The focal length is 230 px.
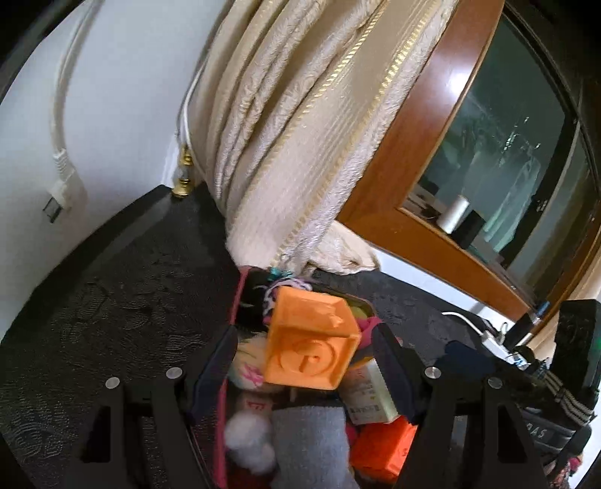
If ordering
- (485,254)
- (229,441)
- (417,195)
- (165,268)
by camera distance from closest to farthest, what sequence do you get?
(229,441)
(165,268)
(417,195)
(485,254)

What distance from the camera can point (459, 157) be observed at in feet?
1.816

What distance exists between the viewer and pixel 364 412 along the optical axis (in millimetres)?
151

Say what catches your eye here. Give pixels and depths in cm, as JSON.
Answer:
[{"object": "pale orange cube", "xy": [312, 350], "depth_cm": 13.9}]

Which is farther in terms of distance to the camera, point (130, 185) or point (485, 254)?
point (485, 254)

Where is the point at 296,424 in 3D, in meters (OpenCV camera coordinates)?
(-0.005, 0.098, 0.117)

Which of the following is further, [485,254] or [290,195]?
[485,254]

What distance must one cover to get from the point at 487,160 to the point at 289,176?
79.4 cm

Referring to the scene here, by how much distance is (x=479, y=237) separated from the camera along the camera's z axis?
64.8cm

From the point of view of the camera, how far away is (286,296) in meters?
0.165

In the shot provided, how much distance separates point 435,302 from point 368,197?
14.14 inches

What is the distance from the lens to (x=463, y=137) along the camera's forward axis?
51.4 centimetres

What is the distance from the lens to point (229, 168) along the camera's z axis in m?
0.270

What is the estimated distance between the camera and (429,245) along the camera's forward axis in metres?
0.514

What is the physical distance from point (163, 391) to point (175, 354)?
0.151m

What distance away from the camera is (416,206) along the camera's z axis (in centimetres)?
54.2

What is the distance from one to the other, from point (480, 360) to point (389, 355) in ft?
0.477

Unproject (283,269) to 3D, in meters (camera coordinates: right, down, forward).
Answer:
(-0.024, 0.006, 0.265)
